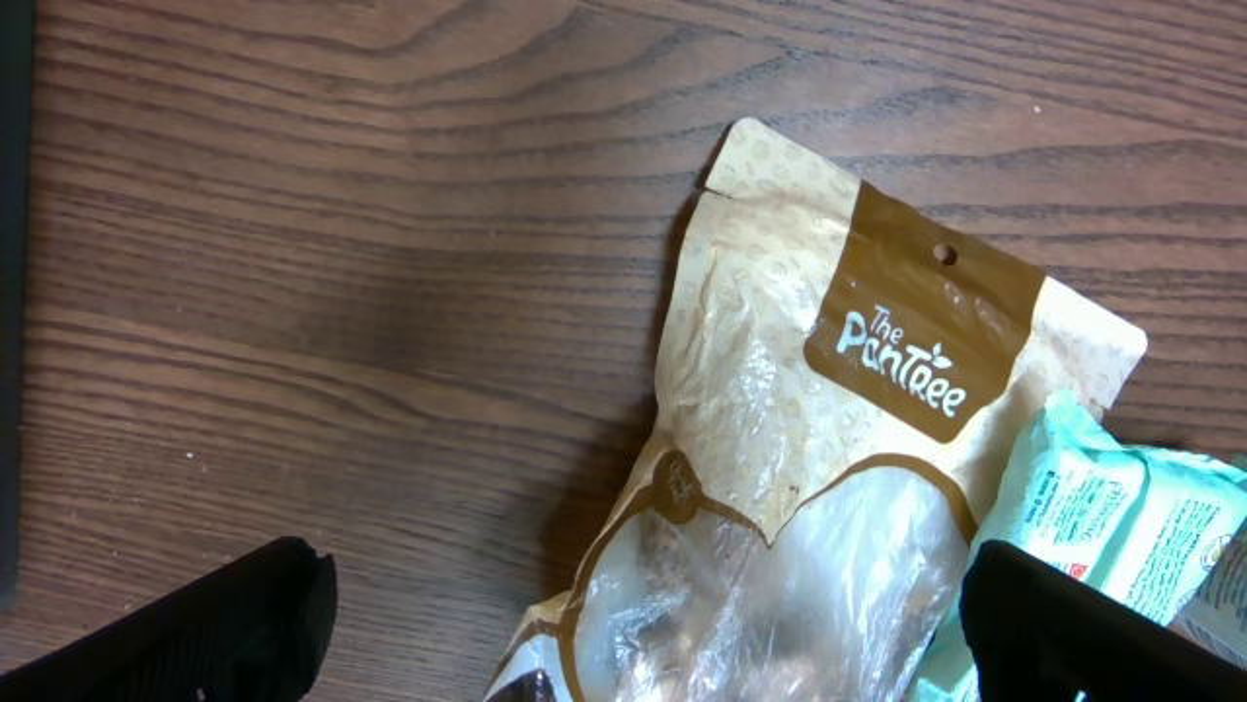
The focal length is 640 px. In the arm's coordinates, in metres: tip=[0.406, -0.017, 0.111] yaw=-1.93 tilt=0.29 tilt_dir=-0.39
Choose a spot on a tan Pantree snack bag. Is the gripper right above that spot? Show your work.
Tan Pantree snack bag: at (871, 344)
Going straight down, the gripper lands at: (620, 396)
Gap right in the image ≈ 0.072 m
Gap up in the image ≈ 0.022 m
Image right, in the arm's axes = (cos(yaw), sin(yaw)) = (cos(-1.93), sin(-1.93)) = (-0.352, -0.936)
Image up, in the arm's axes = (-sin(yaw), cos(yaw)) = (0.936, -0.352)
Move = gap right × image right + gap up × image up = 0.072 × (-0.352, -0.936) + 0.022 × (0.936, -0.352) = (-0.005, -0.075) m
New position = tip + move = (0.406, -0.017) + (-0.005, -0.075) = (0.401, -0.092) m
Distance to move = √((-0.005)² + (-0.075)²) = 0.075 m
Lined up (within 0.02 m)? 0.075 ≥ 0.02, so no
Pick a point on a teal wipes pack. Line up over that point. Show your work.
Teal wipes pack: at (1123, 513)
Going straight down, the gripper lands at: (620, 396)
Gap right in the image ≈ 0.146 m
Gap up in the image ≈ -0.027 m
Image right, in the arm's axes = (cos(yaw), sin(yaw)) = (cos(-1.93), sin(-1.93)) = (-0.352, -0.936)
Image up, in the arm's axes = (-sin(yaw), cos(yaw)) = (0.936, -0.352)
Move = gap right × image right + gap up × image up = 0.146 × (-0.352, -0.936) + (-0.027) × (0.936, -0.352) = (-0.077, -0.127) m
New position = tip + move = (0.406, -0.017) + (-0.077, -0.127) = (0.329, -0.144) m
Distance to move = √((-0.077)² + (-0.127)²) = 0.149 m
Lined up before the move (within 0.02 m)? 0.149 ≥ 0.02, so no
